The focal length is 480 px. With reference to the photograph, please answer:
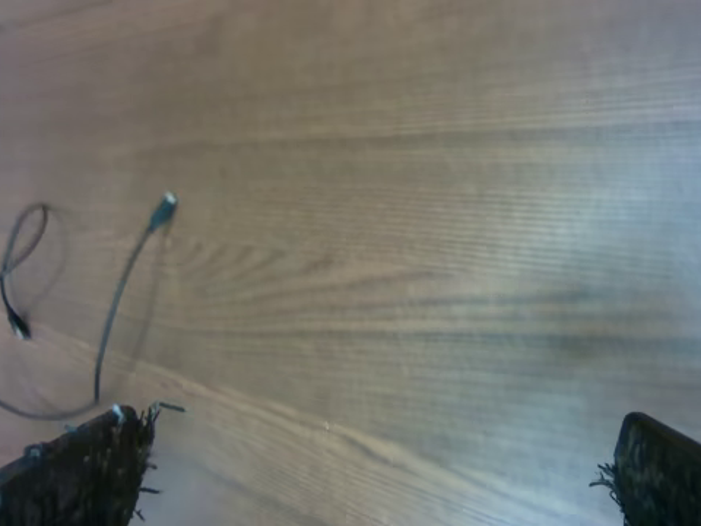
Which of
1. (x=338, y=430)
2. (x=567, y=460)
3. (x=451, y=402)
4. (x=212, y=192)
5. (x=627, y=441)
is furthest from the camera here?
(x=212, y=192)

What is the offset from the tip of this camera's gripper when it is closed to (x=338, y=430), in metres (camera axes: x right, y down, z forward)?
(-0.016, 0.086, 0.249)

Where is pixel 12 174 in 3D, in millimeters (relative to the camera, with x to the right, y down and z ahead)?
(-435, -114, 643)

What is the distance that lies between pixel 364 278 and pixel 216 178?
17.8cm

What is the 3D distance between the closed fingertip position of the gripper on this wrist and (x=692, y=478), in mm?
52

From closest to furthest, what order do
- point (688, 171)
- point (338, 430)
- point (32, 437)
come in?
1. point (688, 171)
2. point (338, 430)
3. point (32, 437)

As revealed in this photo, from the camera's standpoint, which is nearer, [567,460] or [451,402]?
[567,460]

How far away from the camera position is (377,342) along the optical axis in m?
0.33

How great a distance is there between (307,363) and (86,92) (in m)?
0.42

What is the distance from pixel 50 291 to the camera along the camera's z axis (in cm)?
57.5

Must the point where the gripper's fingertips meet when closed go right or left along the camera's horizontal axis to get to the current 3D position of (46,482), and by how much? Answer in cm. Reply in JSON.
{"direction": "left", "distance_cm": 5.0}

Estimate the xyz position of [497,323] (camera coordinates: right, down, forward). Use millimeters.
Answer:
(90, 37, 284)

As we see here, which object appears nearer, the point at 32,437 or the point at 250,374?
the point at 250,374

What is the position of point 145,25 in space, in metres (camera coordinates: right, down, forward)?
(-0.209, -0.244, 0.500)

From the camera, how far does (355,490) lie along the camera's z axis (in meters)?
0.33

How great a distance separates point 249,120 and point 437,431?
29.1 cm

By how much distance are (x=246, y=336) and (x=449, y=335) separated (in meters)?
0.18

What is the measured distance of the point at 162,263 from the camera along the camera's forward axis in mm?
463

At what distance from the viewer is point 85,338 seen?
1.739 feet

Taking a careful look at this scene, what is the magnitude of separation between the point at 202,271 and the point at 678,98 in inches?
14.75

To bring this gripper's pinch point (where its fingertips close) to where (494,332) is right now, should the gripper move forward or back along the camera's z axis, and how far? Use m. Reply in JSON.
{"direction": "forward", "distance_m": 0.190}

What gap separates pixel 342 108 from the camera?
1.170ft

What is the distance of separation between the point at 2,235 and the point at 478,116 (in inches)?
25.25

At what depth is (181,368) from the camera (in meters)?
0.44

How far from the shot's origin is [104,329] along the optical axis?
511mm

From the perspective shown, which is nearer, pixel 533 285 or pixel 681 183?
pixel 681 183

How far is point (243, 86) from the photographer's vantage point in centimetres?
41.7
